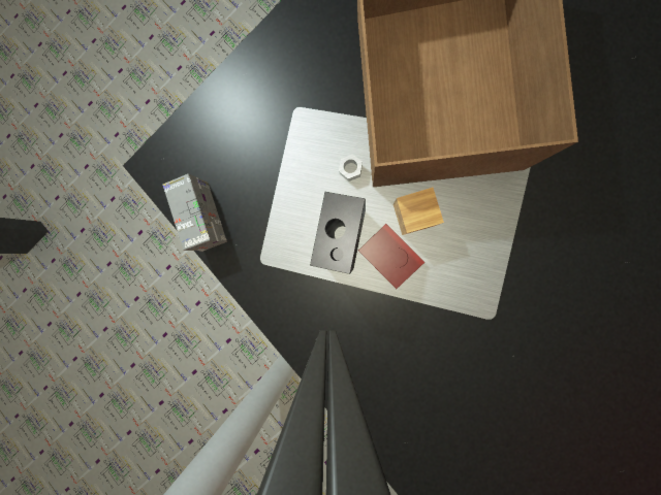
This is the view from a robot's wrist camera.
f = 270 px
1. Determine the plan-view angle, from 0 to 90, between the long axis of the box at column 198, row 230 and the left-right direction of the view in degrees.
71 deg.
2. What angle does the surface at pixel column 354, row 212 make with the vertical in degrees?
90 deg.
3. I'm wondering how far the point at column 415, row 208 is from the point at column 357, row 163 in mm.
88 mm.
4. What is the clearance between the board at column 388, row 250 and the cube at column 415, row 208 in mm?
4 mm.
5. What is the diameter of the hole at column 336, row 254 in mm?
13 mm.
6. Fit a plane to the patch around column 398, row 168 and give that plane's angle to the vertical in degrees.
1 deg.
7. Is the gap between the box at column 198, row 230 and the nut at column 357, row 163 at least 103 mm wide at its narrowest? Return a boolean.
True
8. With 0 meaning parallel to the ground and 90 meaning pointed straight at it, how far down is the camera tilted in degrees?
82 deg.
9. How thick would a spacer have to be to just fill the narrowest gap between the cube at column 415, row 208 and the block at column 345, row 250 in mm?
34 mm.
